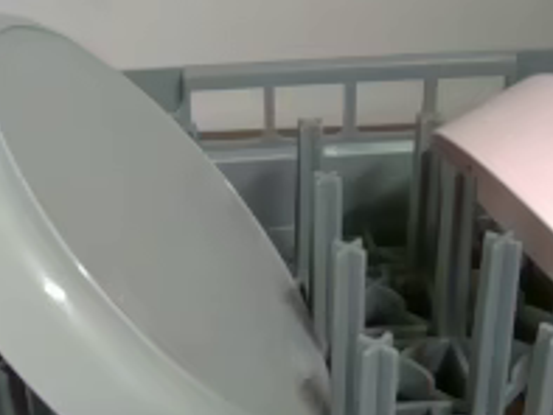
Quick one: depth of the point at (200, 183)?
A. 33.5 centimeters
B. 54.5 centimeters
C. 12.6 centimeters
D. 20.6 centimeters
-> A
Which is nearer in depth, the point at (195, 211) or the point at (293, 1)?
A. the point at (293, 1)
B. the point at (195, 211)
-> B
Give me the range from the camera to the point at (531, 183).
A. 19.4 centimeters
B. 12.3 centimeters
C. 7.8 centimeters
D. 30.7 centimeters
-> D
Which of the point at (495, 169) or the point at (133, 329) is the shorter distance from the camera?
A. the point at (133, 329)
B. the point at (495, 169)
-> A
